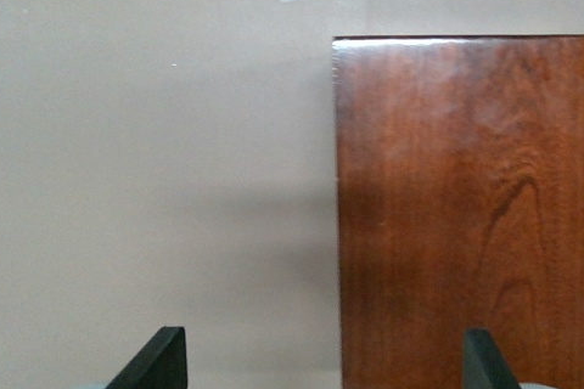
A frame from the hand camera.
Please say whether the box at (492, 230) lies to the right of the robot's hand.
Yes

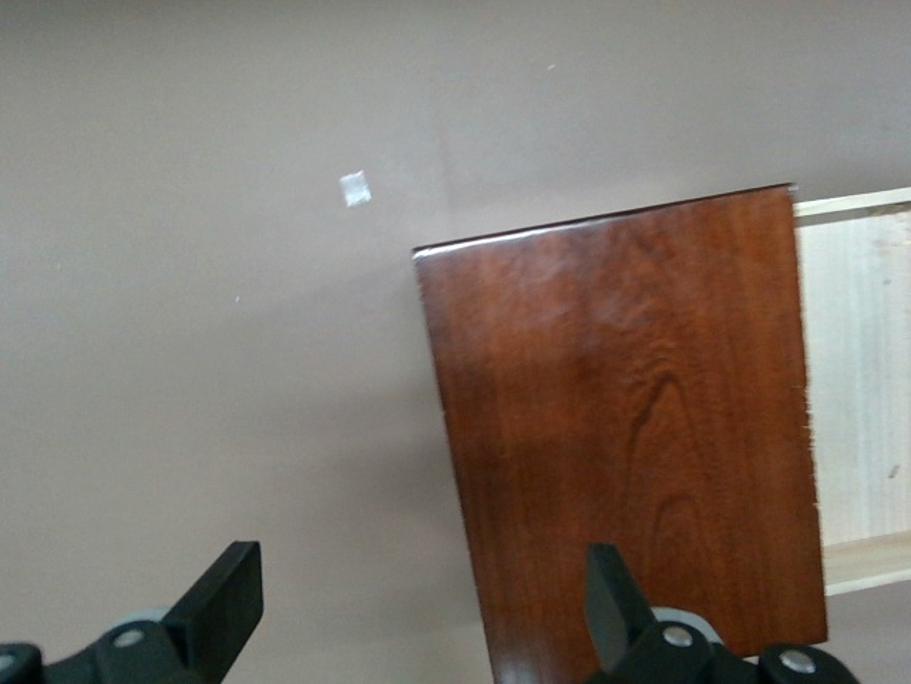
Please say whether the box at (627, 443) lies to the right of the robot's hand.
Yes

